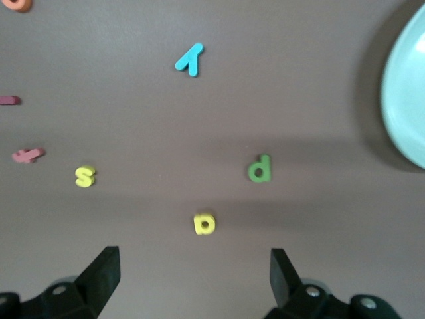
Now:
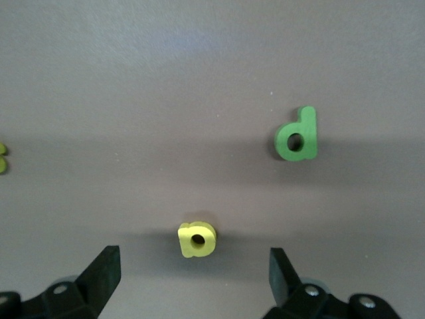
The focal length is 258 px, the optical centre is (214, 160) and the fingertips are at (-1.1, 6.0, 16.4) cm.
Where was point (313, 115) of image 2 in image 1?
[268, 160]
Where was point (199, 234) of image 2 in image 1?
[205, 220]
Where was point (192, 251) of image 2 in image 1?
[201, 231]
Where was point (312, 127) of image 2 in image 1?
[268, 165]
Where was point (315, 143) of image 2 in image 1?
[270, 174]
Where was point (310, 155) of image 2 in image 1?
[267, 180]
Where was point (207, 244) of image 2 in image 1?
[210, 227]
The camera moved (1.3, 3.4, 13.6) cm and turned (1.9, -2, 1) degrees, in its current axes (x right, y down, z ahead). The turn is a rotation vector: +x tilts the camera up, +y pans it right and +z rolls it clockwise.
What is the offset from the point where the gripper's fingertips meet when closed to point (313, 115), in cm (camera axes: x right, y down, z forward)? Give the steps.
Same point in image 1: (268, 160)
Lens distortion: small
With the camera's turn undone = (268, 160) rotated by (-1.9, 2, -1) degrees = (278, 168)
Disparity in y = 168 − 115 = 53 px
Pixels from centre = 168 − 160 = 8 px
Depth = (focal length × move down − pixels from centre × move ahead) / disparity = (258 × 3.4 − 8 × 13.6) / 53 = (877.2 − 108.8) / 53 = 768.4 / 53 = 14.5 cm
Right of the camera = (x − centre x) × depth / focal length = (313 − 214) × 14.5 / 258 = 5.6 cm
Down from the camera = (y − centre y) × depth / focal length = (115 − 160) × 14.5 / 258 = -2.5 cm
From the fingertips = (right, down, depth) − fingertips = (5.6, -2.5, 14.5) − (-1.1, 6.0, 16.4) = (6.7, -8.5, -1.9) cm
Would closing now pinch that exact spot? no
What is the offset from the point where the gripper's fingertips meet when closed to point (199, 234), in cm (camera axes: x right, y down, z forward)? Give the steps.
Same point in image 1: (205, 220)
Lens distortion: small, but the point shifts too little to triangulate reliably
Depth by eye ≈ 17.7 cm
Right of the camera = (x − centre x) × depth / focal length = (199 − 214) × 17.7 / 258 = -1.0 cm
Down from the camera = (y − centre y) × depth / focal length = (234 − 160) × 17.7 / 258 = 5.1 cm
From the fingertips = (right, down, depth) − fingertips = (-1.0, 5.1, 17.7) − (-1.1, 6.0, 16.4) = (0.1, -0.9, 1.3) cm
Would closing now pinch that exact spot? maybe
